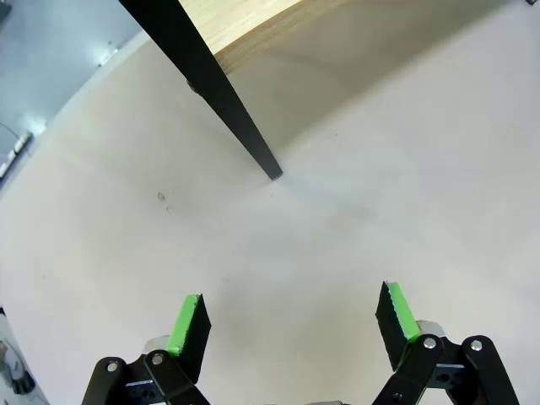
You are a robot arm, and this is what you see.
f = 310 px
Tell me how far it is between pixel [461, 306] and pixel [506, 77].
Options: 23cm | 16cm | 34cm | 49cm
23cm
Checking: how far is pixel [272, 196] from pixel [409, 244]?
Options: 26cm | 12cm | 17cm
12cm
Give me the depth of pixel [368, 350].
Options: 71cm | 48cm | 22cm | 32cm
22cm
